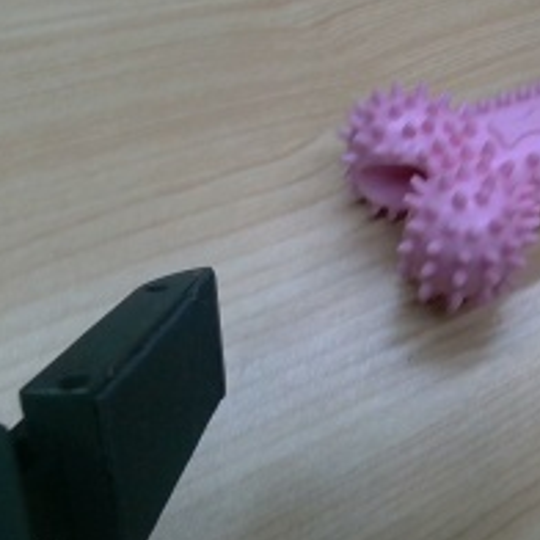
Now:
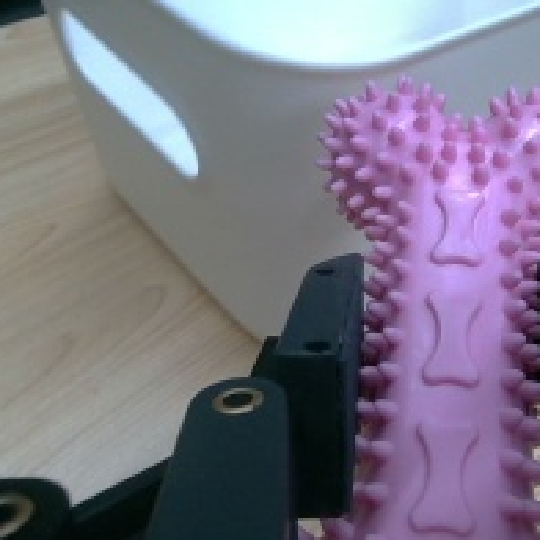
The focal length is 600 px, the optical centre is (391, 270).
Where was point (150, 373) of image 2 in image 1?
out of view
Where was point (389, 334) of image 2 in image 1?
moved
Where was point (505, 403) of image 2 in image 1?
moved
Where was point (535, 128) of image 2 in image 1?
moved
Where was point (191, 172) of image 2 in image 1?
out of view
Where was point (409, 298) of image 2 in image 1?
moved
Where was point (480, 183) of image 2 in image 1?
moved
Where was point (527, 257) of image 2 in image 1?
moved
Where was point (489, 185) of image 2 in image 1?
moved
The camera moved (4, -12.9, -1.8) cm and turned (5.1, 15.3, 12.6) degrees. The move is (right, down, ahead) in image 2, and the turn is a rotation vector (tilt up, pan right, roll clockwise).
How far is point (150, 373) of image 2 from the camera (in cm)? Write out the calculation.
Same point in image 1: out of view, so can't triangulate
Depth: about 24.3 cm
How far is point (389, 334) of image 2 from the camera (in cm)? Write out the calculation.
Same point in image 1: it moved, so can't triangulate
Depth: about 8.7 cm
